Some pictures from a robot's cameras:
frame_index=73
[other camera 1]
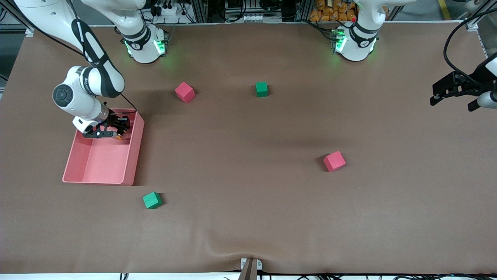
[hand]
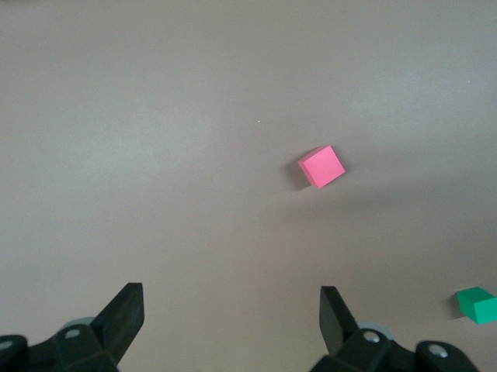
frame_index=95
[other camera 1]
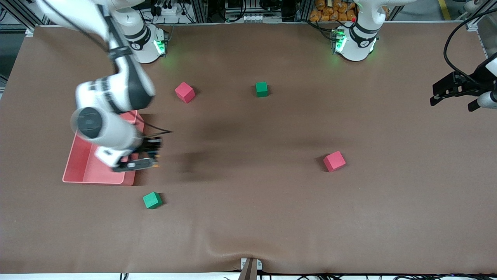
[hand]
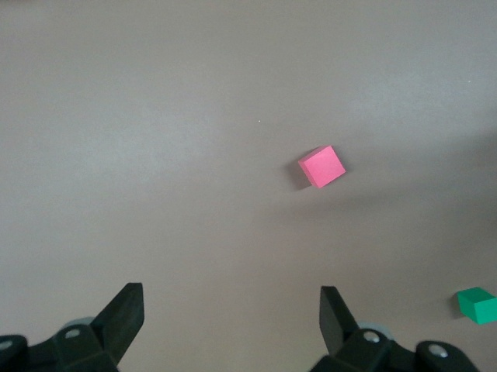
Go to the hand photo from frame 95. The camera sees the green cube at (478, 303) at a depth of 24.1 inches.
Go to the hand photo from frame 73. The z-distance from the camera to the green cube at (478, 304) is 24.1 inches.
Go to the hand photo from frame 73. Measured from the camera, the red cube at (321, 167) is 22.2 inches away.
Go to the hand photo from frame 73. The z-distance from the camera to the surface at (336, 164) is 22.2 inches.
